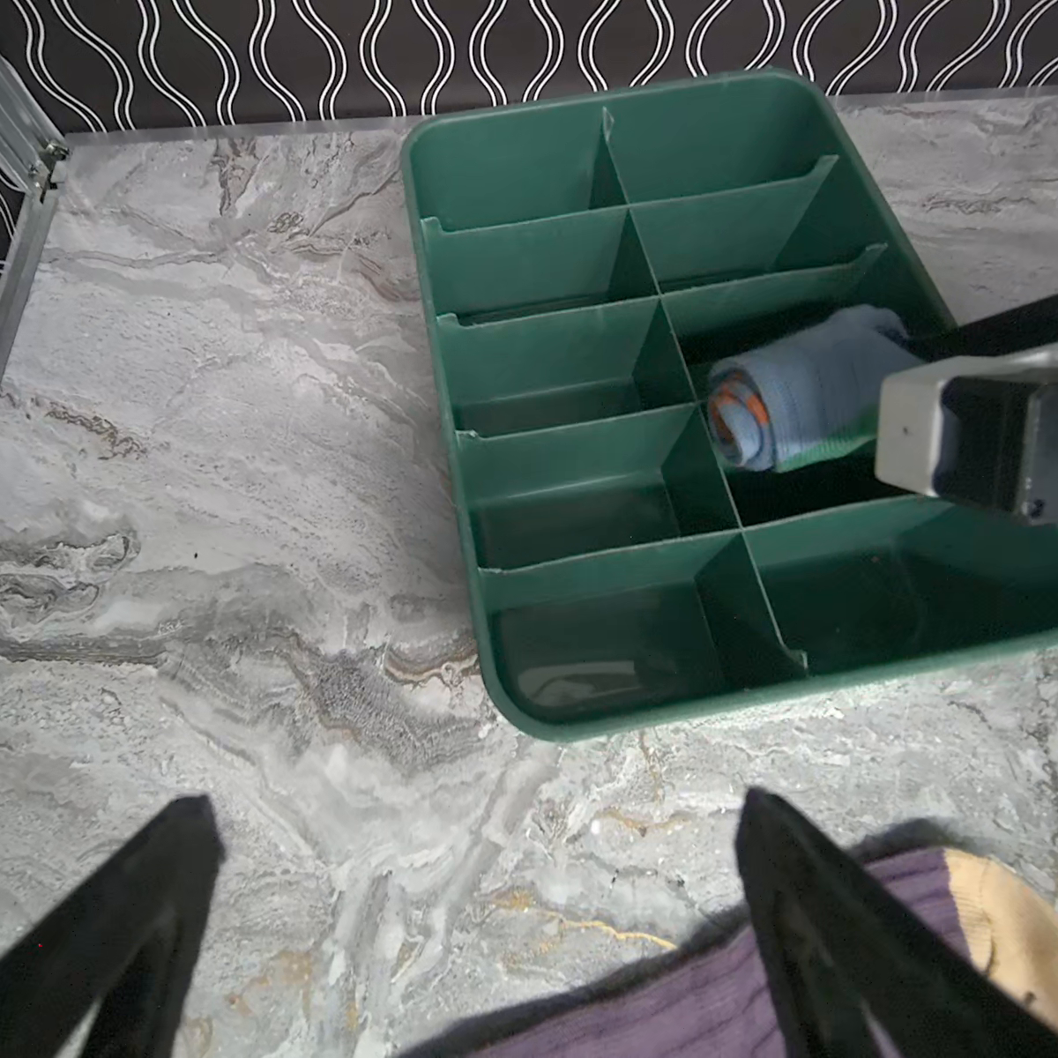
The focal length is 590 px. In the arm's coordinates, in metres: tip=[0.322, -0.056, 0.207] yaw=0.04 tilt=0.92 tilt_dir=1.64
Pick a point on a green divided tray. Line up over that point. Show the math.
Green divided tray: pixel (637, 229)
Spot straight below the gripper: (490, 817)
Offset right in the image ≈ 0.081 m
Offset up in the image ≈ 0.259 m
Image right, in the arm's axes = (cos(yaw), sin(yaw)) = (cos(0.04), sin(0.04)) = (0.999, 0.040)
Image up, in the arm's axes = (-sin(yaw), cos(yaw)) = (-0.040, 0.999)
Move = offset right · image right + offset up · image up = 0.081 · (0.999, 0.040) + 0.259 · (-0.040, 0.999) = (0.071, 0.262) m
Goal = tip + move = (0.322, -0.056) + (0.071, 0.262) = (0.393, 0.206) m
Distance to move = √(0.071² + 0.262²) = 0.271 m
Lined up before the move (within 0.02 m)? 0.271 ≥ 0.02, so no
